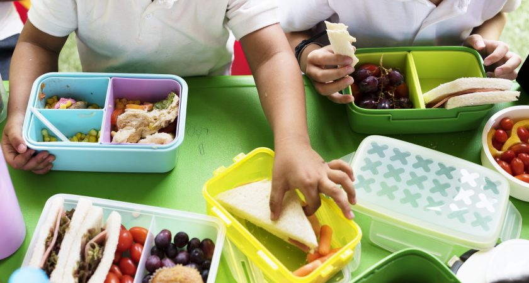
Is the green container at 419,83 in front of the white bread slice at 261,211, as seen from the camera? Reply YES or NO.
NO
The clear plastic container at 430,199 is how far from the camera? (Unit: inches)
34.6 inches
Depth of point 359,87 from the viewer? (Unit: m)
0.964 meters
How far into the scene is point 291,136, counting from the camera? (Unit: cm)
89.5 centimeters
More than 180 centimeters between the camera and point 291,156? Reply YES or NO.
NO
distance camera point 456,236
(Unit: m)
0.841 meters
